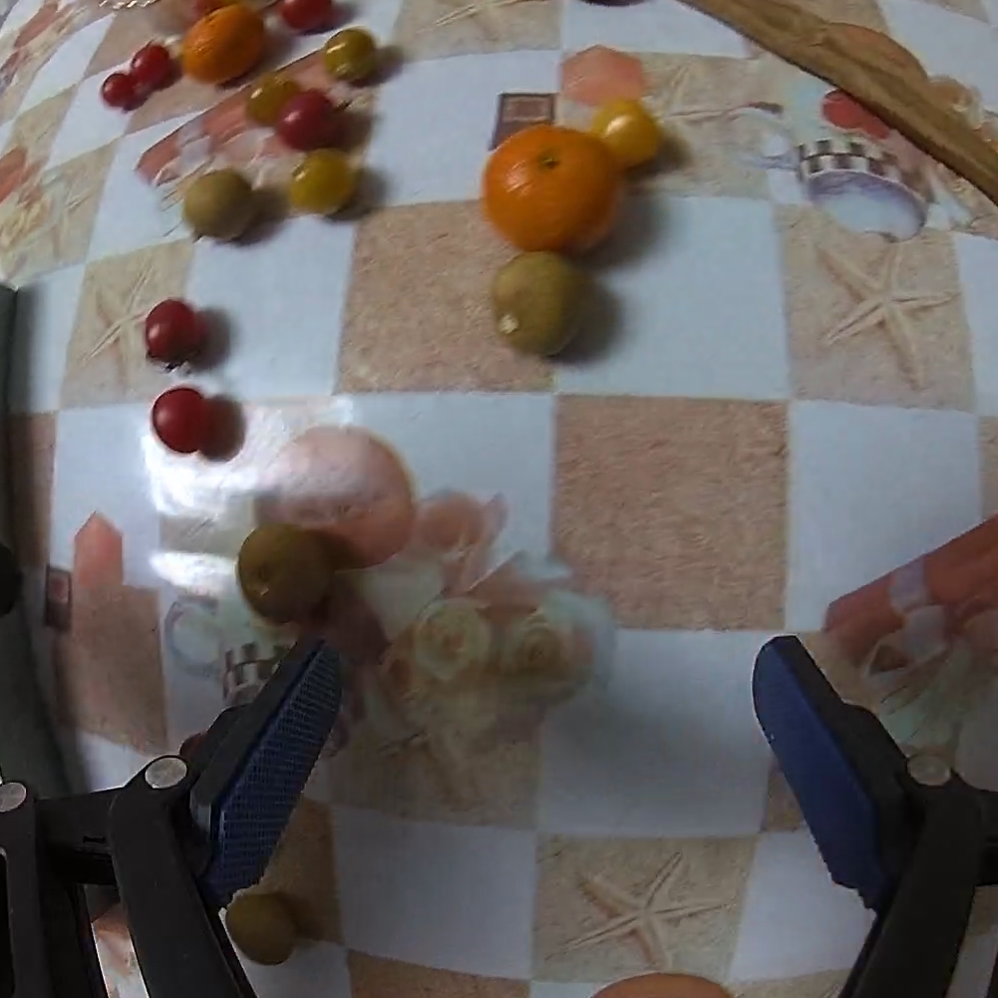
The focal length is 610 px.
### For someone opposite the camera, to bring the tan-green fruit at 540,291 closer to the long wooden back scratcher, should I say move it to your right or left?
left

### Starting at the brownish-green round fruit at 219,201 and applying the offset to the long wooden back scratcher twice, on which side of the long wooden back scratcher do you land, left or right?
right

### Which side of the brownish-green round fruit at 219,201, right or left in the camera view, faces away from the tan-green fruit at 540,291?
left

